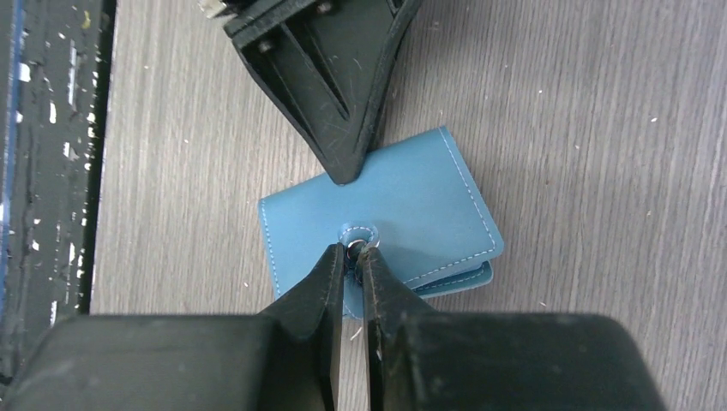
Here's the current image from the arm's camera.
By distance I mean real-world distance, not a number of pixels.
### How far apart, point to point, are pixel (67, 107) and pixel (361, 291)?
23.0 cm.

### hey which is further back, pixel (693, 179) or pixel (213, 171)
Pixel (213, 171).

### What's the range from the camera to pixel (144, 263)?
23.0 cm.

### How far does pixel (303, 288) lie from the point of view of this shot?
9.8 cm.

### Could you check which is nearer to the camera, pixel (626, 195) or pixel (361, 291)?
Pixel (361, 291).

